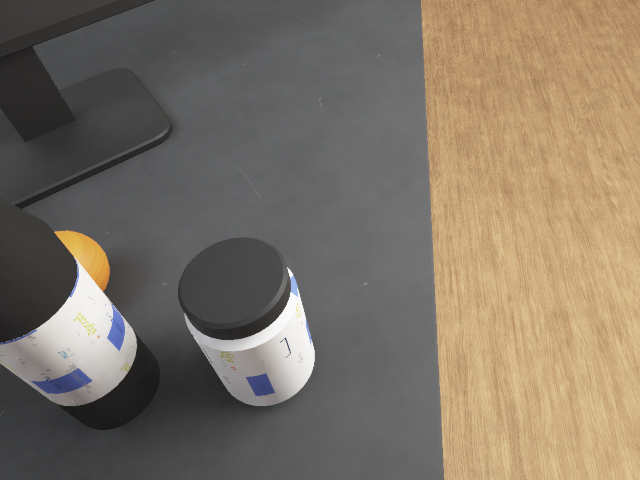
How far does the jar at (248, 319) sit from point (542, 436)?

38.6in

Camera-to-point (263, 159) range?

18.5in

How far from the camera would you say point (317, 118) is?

19.7in

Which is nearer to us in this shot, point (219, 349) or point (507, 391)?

point (219, 349)

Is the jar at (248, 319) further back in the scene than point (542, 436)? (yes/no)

no

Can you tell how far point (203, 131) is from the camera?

20.0in

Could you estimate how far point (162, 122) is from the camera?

20.1in

